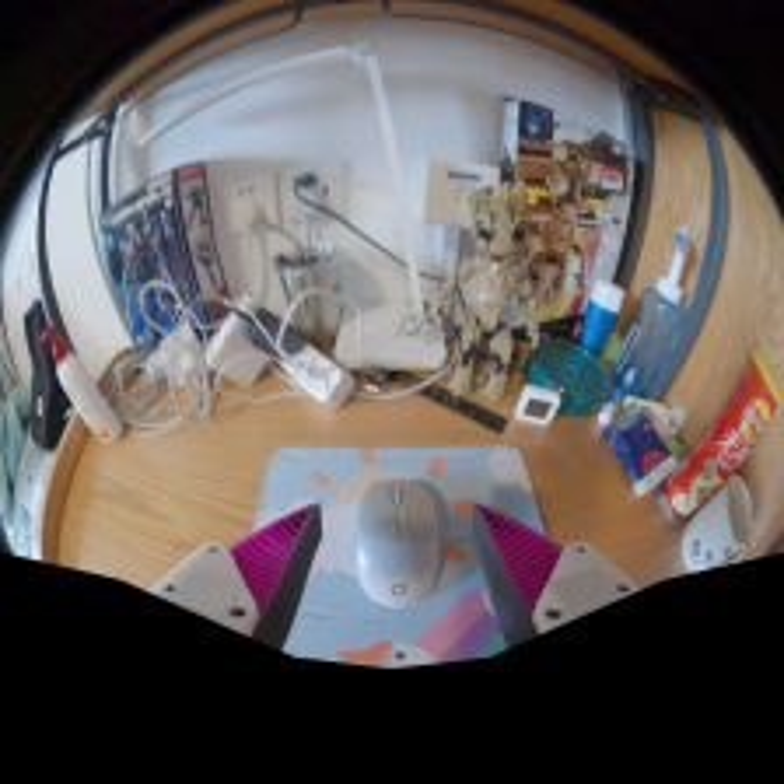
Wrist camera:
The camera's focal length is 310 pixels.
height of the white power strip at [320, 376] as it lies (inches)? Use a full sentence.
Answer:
As it sits, the white power strip at [320, 376] is 1.9 inches tall.
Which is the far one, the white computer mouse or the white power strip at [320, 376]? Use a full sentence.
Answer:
Between the white computer mouse and the white power strip at [320, 376], the one lying at greater depth is the white power strip.
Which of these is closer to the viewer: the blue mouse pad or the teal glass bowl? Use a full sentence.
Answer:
Looking at the blue mouse pad and the teal glass bowl, the camera sits closer to the blue mouse pad.
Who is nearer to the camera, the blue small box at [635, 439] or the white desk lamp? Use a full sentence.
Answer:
Of the blue small box at [635, 439] and the white desk lamp, the shallower in depth is the blue small box.
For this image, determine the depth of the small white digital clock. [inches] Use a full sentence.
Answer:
In this image, the depth of the small white digital clock is roughly 12.2 inches.
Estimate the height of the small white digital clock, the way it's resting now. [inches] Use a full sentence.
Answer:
The small white digital clock stands 1.7 inches high.
